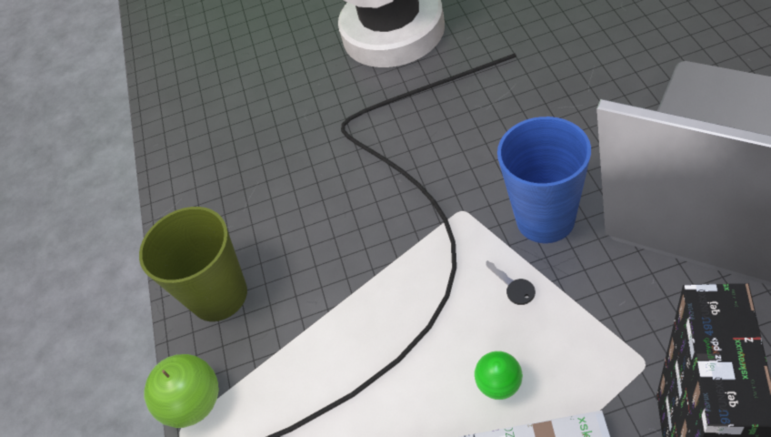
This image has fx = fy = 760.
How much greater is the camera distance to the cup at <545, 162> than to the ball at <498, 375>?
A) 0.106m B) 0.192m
A)
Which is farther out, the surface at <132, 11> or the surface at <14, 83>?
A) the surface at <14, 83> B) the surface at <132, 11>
A)
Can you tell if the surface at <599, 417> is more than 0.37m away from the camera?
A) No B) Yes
B)
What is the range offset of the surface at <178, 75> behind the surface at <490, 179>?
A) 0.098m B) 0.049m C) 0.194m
C)
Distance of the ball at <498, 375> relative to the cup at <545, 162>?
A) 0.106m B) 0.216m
B)
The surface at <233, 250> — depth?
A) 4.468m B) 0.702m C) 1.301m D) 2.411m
B)
